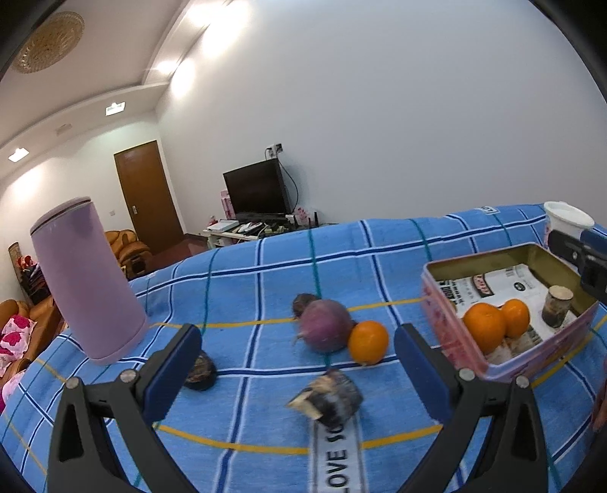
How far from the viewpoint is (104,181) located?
2862mm

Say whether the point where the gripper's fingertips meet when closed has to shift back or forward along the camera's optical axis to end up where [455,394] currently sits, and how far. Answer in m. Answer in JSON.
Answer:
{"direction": "back", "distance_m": 0.076}

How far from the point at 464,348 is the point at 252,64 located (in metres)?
2.189

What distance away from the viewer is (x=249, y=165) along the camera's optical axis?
1.782 metres

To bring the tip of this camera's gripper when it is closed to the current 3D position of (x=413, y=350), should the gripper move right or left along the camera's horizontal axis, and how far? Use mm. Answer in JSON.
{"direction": "right", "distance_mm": 50}

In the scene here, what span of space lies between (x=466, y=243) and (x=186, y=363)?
342mm

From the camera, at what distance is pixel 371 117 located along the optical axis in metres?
1.099

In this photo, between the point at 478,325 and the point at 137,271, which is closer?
the point at 478,325

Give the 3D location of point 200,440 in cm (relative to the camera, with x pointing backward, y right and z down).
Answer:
(-13.5, -7.8, 14.8)

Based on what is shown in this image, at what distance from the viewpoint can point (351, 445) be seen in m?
0.119

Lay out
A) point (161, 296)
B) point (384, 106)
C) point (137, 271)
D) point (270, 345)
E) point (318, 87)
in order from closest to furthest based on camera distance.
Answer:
point (270, 345) → point (161, 296) → point (384, 106) → point (318, 87) → point (137, 271)

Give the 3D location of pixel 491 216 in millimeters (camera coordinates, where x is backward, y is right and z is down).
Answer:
(-269, 313, -69)

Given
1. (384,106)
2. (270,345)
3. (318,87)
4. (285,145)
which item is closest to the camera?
(270,345)

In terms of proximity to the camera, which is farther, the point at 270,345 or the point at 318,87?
the point at 318,87

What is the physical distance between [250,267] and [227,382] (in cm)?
16.9

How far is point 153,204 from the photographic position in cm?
361.1

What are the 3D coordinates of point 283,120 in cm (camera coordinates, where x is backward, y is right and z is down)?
(-152.1, -9.8, -104.9)

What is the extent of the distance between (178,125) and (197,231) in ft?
5.930

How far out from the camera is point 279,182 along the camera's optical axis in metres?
1.648

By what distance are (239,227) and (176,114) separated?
233.6 cm

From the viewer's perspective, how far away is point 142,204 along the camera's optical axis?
3463 mm

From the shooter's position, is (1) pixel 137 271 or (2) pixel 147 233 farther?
(2) pixel 147 233

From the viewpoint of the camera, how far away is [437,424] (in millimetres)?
111

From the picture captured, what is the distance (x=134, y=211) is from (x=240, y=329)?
4.317m

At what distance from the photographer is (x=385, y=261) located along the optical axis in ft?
0.942

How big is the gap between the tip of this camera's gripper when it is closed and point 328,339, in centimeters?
7.7

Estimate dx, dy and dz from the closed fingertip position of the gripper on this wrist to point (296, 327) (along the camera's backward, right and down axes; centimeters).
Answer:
(-12.3, 0.0, 4.2)
